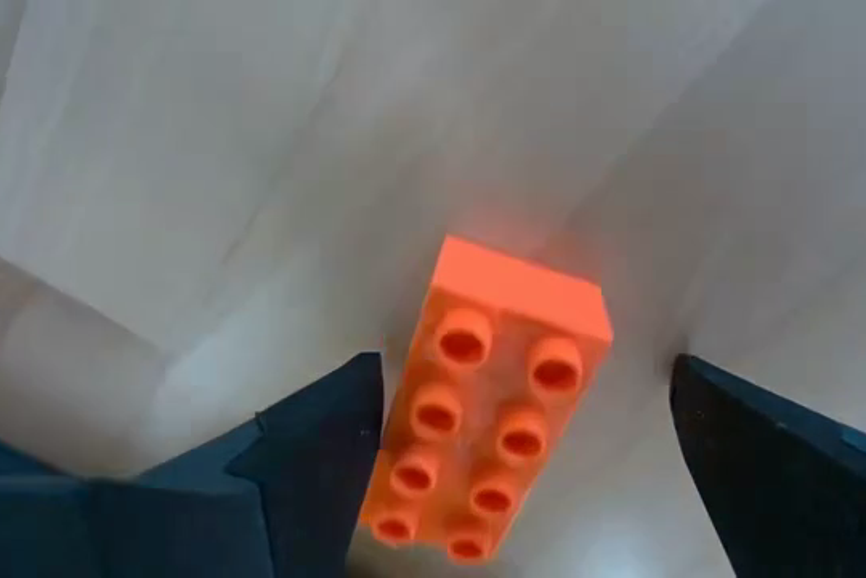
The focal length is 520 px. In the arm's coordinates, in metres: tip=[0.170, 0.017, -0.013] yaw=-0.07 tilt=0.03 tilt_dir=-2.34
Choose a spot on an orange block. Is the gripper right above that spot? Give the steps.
Orange block: at (513, 331)
Spot straight below the gripper: (525, 384)
Error right in the image: about -0.004 m
Error up in the image: about 0.021 m
Image right, in the arm's axes = (cos(yaw), sin(yaw)) = (cos(-0.07), sin(-0.07)) = (0.998, -0.070)
Image up, in the arm's axes = (-sin(yaw), cos(yaw)) = (0.070, 0.998)
Move = error right * image right + error up * image up = -0.004 * (0.998, -0.070) + 0.021 * (0.070, 0.998) = (-0.003, 0.021) m
New position = tip + move = (0.170, 0.017) + (-0.003, 0.021) = (0.167, 0.038) m
Distance to move = sqrt((-0.003)^2 + 0.021^2) = 0.021 m
Lined up (within 0.02 m)? 0.021 >= 0.02, so no
